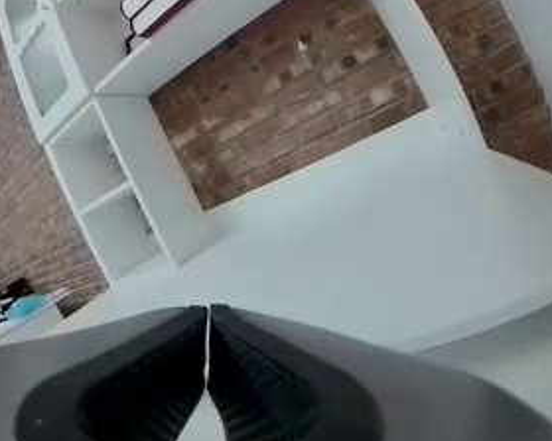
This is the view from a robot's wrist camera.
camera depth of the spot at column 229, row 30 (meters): 0.688
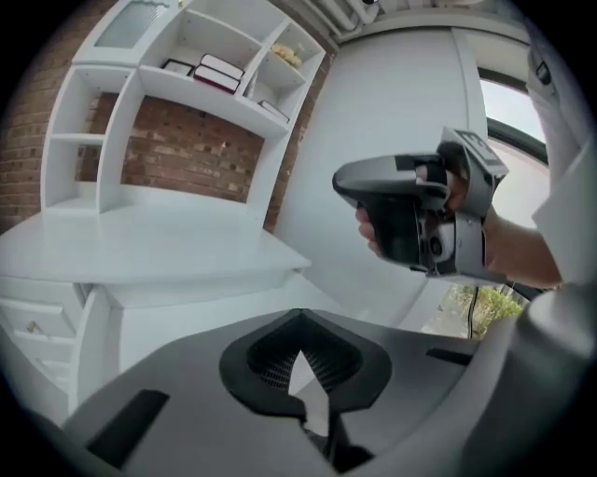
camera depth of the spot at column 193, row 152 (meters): 0.573
